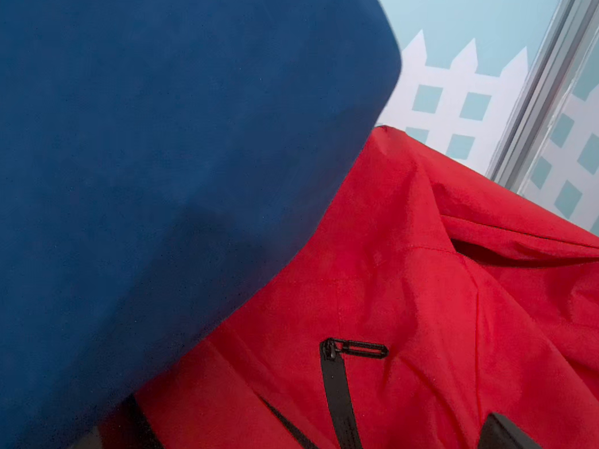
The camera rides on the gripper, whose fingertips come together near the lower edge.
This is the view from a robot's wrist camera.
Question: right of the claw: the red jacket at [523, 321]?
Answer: yes

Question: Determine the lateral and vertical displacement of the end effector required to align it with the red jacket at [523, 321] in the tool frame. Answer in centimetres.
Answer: 13.4 centimetres to the right / 5.8 centimetres down

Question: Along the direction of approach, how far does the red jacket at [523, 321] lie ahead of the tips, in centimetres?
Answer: 11.6 centimetres

